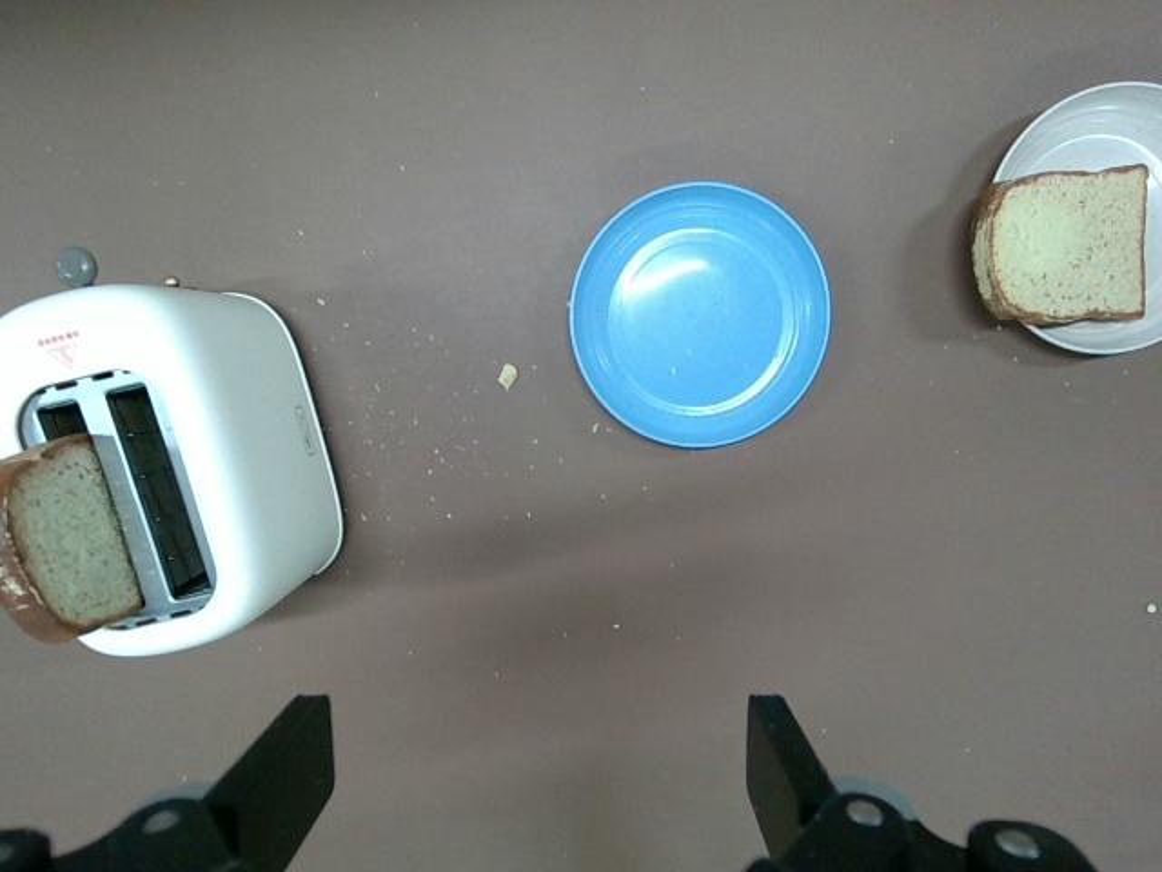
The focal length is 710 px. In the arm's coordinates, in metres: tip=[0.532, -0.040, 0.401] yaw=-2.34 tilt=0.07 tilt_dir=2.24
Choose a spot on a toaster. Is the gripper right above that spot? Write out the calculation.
Toaster: at (184, 380)
Going straight down, the gripper lands at: (579, 439)
Error right in the image ~ -0.222 m
Error up in the image ~ 0.063 m
Image right, in the arm's axes = (cos(yaw), sin(yaw)) = (cos(-2.34), sin(-2.34)) = (-0.696, -0.718)
Image up, in the arm's axes = (-sin(yaw), cos(yaw)) = (0.718, -0.696)
Move = error right * image right + error up * image up = -0.222 * (-0.696, -0.718) + 0.063 * (0.718, -0.696) = (0.200, 0.116) m
Target = tip + move = (0.532, -0.040) + (0.200, 0.116) = (0.732, 0.076) m
Distance to move = sqrt(0.200**2 + 0.116**2) = 0.231 m
Lined up (within 0.02 m)? 0.231 >= 0.02, so no
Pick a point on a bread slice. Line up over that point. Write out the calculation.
Bread slice: at (66, 567)
Going straight down, the gripper lands at: (579, 439)
Error right in the image ~ -0.269 m
Error up in the image ~ -0.032 m
Image right, in the arm's axes = (cos(yaw), sin(yaw)) = (cos(-2.34), sin(-2.34)) = (-0.696, -0.718)
Image up, in the arm's axes = (-sin(yaw), cos(yaw)) = (0.718, -0.696)
Move = error right * image right + error up * image up = -0.269 * (-0.696, -0.718) + (-0.032) * (0.718, -0.696) = (0.164, 0.215) m
Target = tip + move = (0.532, -0.040) + (0.164, 0.215) = (0.696, 0.175) m
Distance to move = sqrt(0.164**2 + 0.215**2) = 0.270 m
Lined up to begin with (within 0.02 m)? 0.270 >= 0.02, so no
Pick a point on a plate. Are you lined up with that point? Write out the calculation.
Plate: at (699, 309)
Going straight down, the gripper lands at: (579, 439)
Error right in the image ~ 0.096 m
Error up in the image ~ 0.101 m
Image right, in the arm's axes = (cos(yaw), sin(yaw)) = (cos(-2.34), sin(-2.34)) = (-0.696, -0.718)
Image up, in the arm's axes = (-sin(yaw), cos(yaw)) = (0.718, -0.696)
Move = error right * image right + error up * image up = 0.096 * (-0.696, -0.718) + 0.101 * (0.718, -0.696) = (0.006, -0.139) m
Target = tip + move = (0.532, -0.040) + (0.006, -0.139) = (0.538, -0.179) m
Distance to move = sqrt(0.006**2 + (-0.139)**2) = 0.139 m
Lined up (within 0.02 m)? 0.139 >= 0.02, so no
